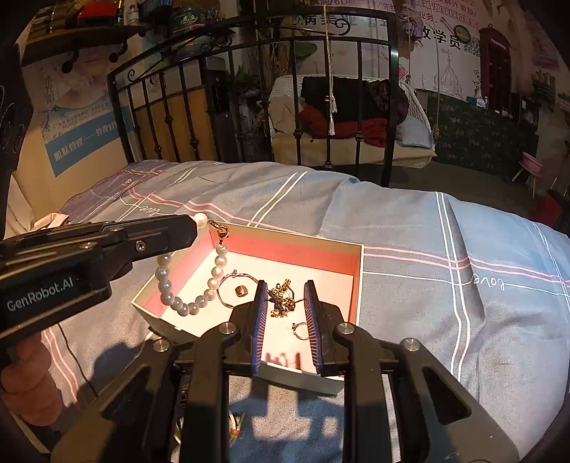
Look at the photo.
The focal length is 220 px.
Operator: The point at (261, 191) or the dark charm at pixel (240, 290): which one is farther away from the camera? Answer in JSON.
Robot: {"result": "point at (261, 191)"}
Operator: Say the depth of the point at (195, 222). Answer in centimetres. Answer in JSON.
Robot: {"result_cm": 11.8}
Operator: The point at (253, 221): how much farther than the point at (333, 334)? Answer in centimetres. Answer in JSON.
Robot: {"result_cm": 27.1}
